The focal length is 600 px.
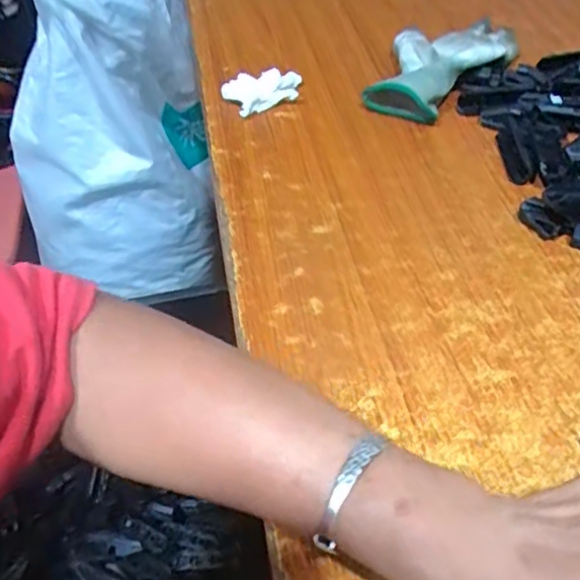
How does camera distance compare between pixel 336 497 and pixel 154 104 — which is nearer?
pixel 336 497

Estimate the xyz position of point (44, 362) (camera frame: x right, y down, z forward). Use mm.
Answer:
(-105, 31, 255)

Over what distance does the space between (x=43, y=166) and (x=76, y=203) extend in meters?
0.065

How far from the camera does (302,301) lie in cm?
39.8

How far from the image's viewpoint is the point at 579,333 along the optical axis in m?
0.382

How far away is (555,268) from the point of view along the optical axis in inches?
16.66

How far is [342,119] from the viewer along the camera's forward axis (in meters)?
0.560

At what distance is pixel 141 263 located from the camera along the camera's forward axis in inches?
33.96

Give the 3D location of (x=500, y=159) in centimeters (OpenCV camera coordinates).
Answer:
(18.2, -11.3, 51.5)

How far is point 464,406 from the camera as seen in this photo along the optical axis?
344 mm

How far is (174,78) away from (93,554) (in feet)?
1.909

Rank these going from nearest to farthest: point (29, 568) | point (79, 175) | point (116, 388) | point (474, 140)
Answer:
point (116, 388) < point (474, 140) < point (29, 568) < point (79, 175)

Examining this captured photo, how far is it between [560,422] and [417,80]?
33.2 cm

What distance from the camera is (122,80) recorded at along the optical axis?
74.9 centimetres

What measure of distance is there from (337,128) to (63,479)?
0.550 meters

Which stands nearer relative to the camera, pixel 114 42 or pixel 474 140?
pixel 474 140

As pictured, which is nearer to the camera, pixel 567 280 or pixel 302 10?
pixel 567 280

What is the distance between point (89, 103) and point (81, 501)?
19.42 inches

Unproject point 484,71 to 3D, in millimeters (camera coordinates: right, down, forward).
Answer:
(188, -211, 578)

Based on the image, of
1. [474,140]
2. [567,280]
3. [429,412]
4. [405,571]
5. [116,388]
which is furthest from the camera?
[474,140]

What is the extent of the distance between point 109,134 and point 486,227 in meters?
0.540

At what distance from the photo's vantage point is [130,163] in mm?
779

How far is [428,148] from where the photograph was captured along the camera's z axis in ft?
1.761
